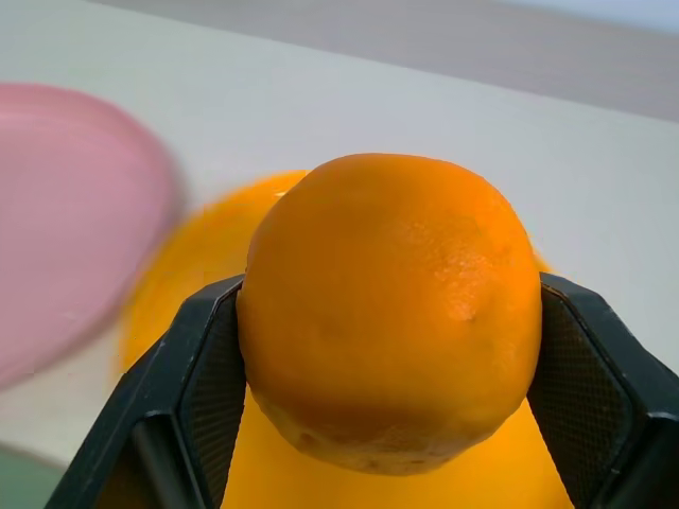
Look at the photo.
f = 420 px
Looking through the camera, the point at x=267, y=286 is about 8 cm away.
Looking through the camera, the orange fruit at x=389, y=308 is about 7 cm away.
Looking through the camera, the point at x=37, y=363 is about 17 cm away.
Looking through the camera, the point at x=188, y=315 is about 7 cm away.
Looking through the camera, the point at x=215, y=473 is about 7 cm away.
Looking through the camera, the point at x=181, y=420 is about 6 cm away.
